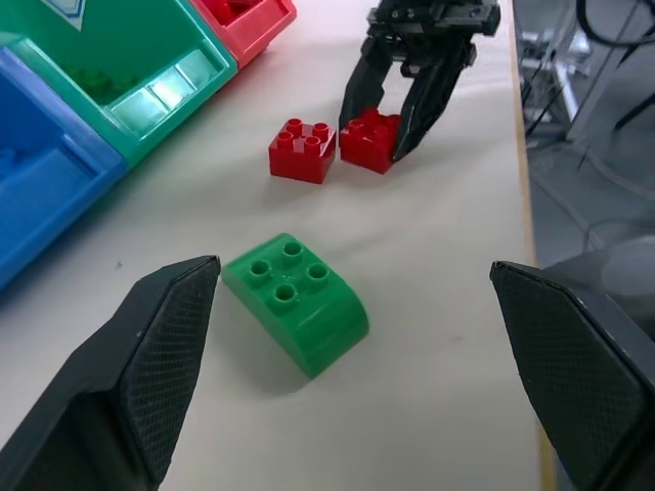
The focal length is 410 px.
Need the closer of point (x=248, y=195) and point (x=44, y=18) to the camera. Answer: point (x=248, y=195)
Range to point (x=441, y=169) (cm)? Just the number. Answer: 23.6
Quick check: how far is point (x=142, y=182) from point (x=441, y=169) (cm)? Just the number. Answer: 17.3
